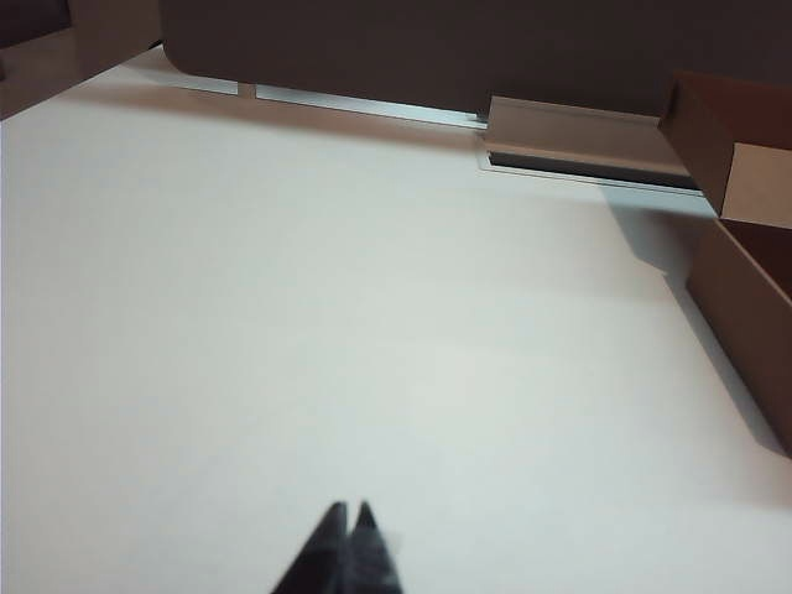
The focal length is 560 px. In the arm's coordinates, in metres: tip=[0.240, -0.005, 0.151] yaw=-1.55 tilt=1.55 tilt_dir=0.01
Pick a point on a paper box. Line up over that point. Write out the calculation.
Paper box: pixel (741, 235)
Where the gripper would land: below the picture
Error right in the picture ≈ 0.276 m
Error up in the picture ≈ 0.343 m
Picture right, in the arm's axes = (cos(yaw), sin(yaw)) = (cos(-1.55), sin(-1.55)) = (0.021, -1.000)
Picture up, in the arm's axes = (-sin(yaw), cos(yaw)) = (1.000, 0.021)
Move = error right × picture right + error up × picture up = 0.276 × (0.021, -1.000) + 0.343 × (1.000, 0.021) = (0.349, -0.269) m
Target = tip + move = (0.240, -0.005) + (0.349, -0.269) = (0.589, -0.274) m
Distance to move = √(0.349² + (-0.269)²) = 0.441 m
Already lined up (within 0.02 m)? 0.441 ≥ 0.02, so no
